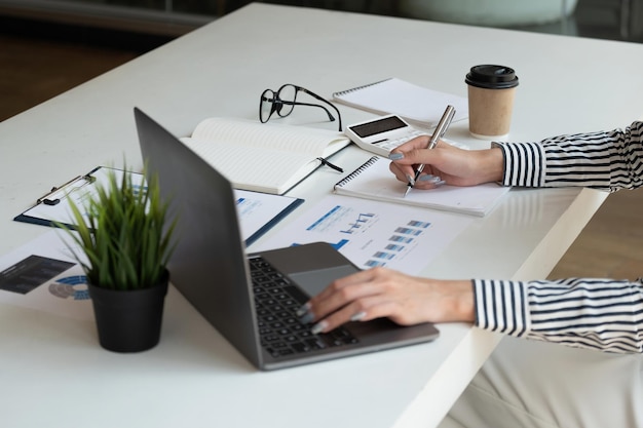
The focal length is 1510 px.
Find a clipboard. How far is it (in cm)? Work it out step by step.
Pixel: (87, 183)
Endpoints: (15, 216), (301, 203)
Size in pixels = √((301 − 15)² + (216 − 203)²) = 286 px
Actual size ≈ 35.3 cm
Depth = focal length × actual size / size in pixels = 1510 × 35.3 / 286 = 186.4 cm
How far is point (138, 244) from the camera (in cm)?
153.7
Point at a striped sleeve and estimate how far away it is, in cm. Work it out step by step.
Pixel: (577, 160)
Endpoints: (504, 165), (642, 156)
Size in pixels = √((642 − 504)² + (165 − 156)²) = 138 px
Actual size ≈ 18.2 cm
Depth = focal length × actual size / size in pixels = 1510 × 18.2 / 138 = 199.1 cm
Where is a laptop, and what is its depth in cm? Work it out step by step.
Pixel: (243, 273)
Endpoints: (135, 117), (352, 355)
Size in pixels = √((352 − 135)² + (355 − 117)²) = 322 px
Actual size ≈ 33.4 cm
Depth = focal length × actual size / size in pixels = 1510 × 33.4 / 322 = 156.6 cm
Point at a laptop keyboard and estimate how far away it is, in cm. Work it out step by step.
Pixel: (285, 315)
Endpoints: (249, 260), (316, 349)
Size in pixels = √((316 − 249)² + (349 − 260)²) = 111 px
Actual size ≈ 11.8 cm
Depth = focal length × actual size / size in pixels = 1510 × 11.8 / 111 = 160.5 cm
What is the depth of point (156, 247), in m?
1.537
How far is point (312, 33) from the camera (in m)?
2.661
